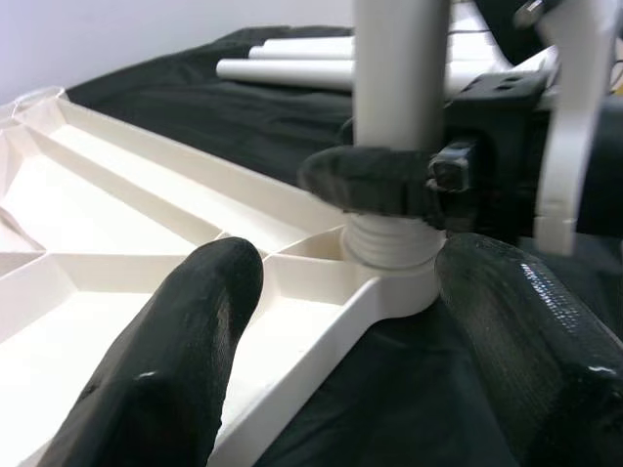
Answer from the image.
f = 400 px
The point at x=45, y=359 — depth? (Unit: millimeters) Reply in plain English.

Relative to the camera, the point at x=45, y=359 sits at a depth of 184 millimeters.

From the camera, how far is the point at x=325, y=419? (Unit: millimeters) Reply in plain English.

Judging by eye, the point at x=325, y=419 is 155 millimeters from the camera.

The point at x=310, y=183 further away than the point at x=544, y=306?

Yes

For this image, is the camera closer to the point at x=434, y=311 or not, when compared with the point at x=450, y=450?

No

100 millimeters: is the point at x=316, y=245 farther than that from the camera?

Yes

Can you estimate how far the point at x=544, y=306 is from the point at x=434, y=311? (Unit: millimeters) Reply in plain English.

A string stretched from the point at x=434, y=311 to the point at x=544, y=306 would measure 126 millimeters.

How distant is the point at x=316, y=245 from the point at x=45, y=359? (Unit: millimeters) Reply in plain English.

The Euclidean distance from the point at x=45, y=359 to the point at x=316, y=245 measures 138 millimeters.

